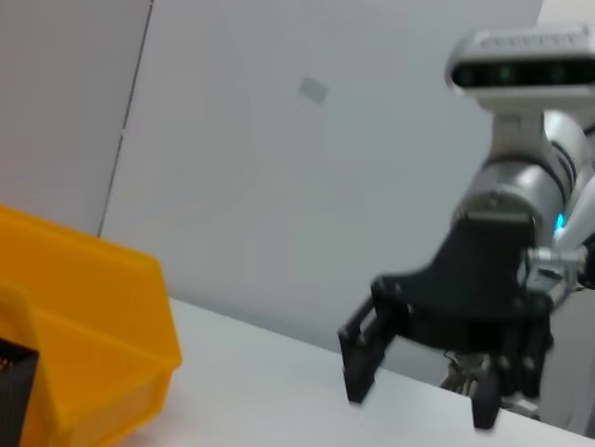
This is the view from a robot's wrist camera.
Please tell me the depth of point (373,125) as seen from the camera.
82.0 centimetres
Which is further off, the trash can seen at (68,312) or point (77,162)?
point (77,162)
does point (78,383) sit further than 23 centimetres away from the lens
Reply YES or NO.
YES
Would you say point (305,304) lies more than 40 centimetres from where the camera is? Reply YES or NO.
YES
farther from camera: point (98,437) than point (199,31)? Reply YES or NO.
NO
How far away does point (141,220) sit from the point where this was shot?
87.0 centimetres
